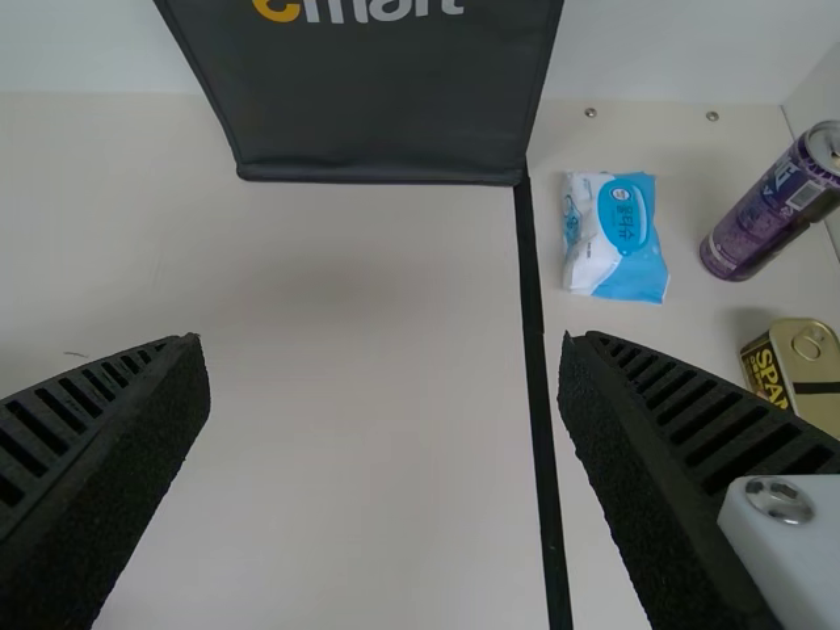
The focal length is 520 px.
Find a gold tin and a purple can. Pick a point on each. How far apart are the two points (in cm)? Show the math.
Gold tin: at (792, 364), depth ≈ 41.4 cm
Purple can: at (797, 193), depth ≈ 38.6 cm
Gap in the image plane ≈ 13.3 cm
Depth gap = 41.4 - 38.6 = 2.8 cm
Total distance = sqrt(gap in the image plane^2 + depth gap^2) = sqrt(13.3^2 + 2.8^2) = 13.6 cm
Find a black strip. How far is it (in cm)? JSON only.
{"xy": [558, 597], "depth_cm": 38.2}
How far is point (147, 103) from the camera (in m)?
0.578
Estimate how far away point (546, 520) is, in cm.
40.4
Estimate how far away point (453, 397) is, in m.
0.444
